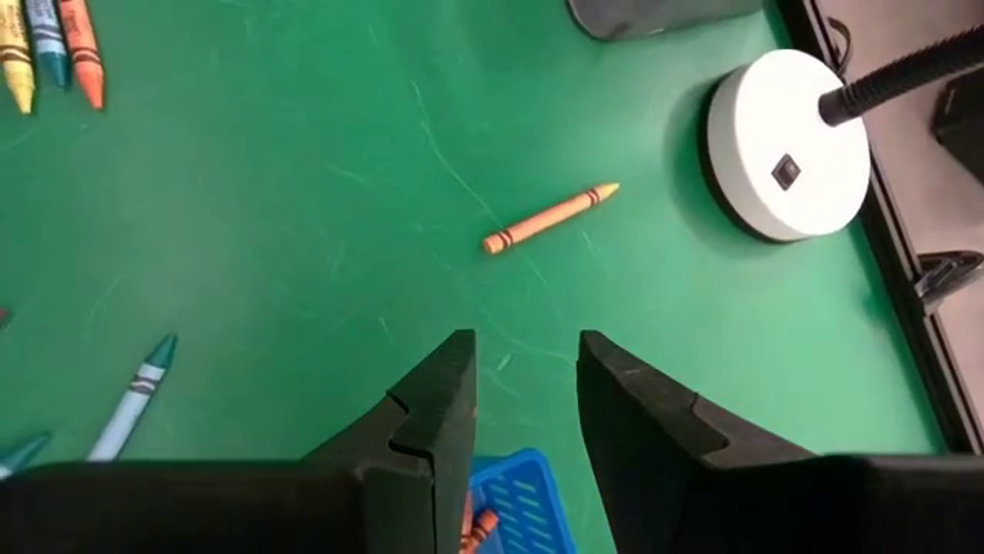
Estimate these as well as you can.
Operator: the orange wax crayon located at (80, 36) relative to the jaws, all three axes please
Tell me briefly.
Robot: You'd move 7.0 in left, 3.0 in up and 5.0 in forward.
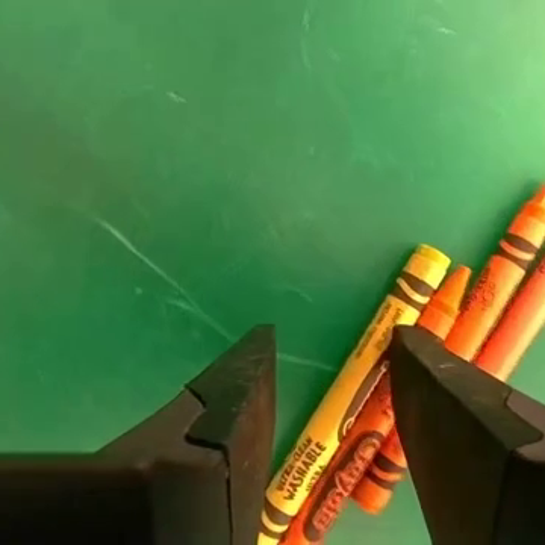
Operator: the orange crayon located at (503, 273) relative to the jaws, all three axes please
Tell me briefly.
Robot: You'd move 1.5 in right, 0.5 in up and 0.6 in forward.
